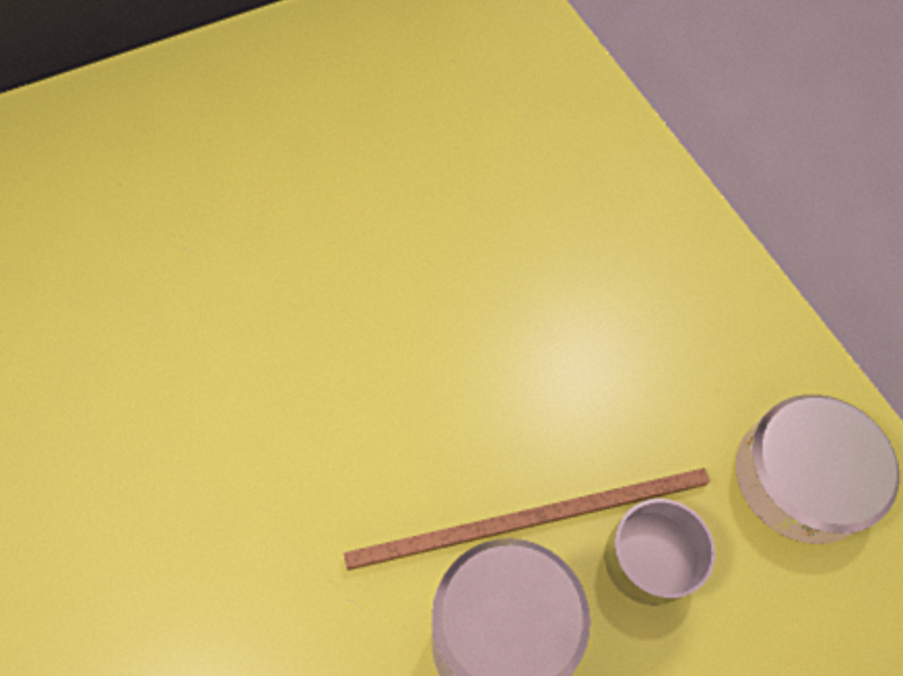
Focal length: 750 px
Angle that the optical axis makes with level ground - 62°
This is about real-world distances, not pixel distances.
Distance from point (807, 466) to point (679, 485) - 7.1 cm
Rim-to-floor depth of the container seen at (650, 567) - 2.4 cm
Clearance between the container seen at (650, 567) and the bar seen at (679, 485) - 0.7 cm
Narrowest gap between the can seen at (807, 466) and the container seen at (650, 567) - 4.2 cm
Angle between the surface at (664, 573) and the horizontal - 0°
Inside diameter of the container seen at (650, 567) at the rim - 5.1 cm
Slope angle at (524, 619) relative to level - 0°
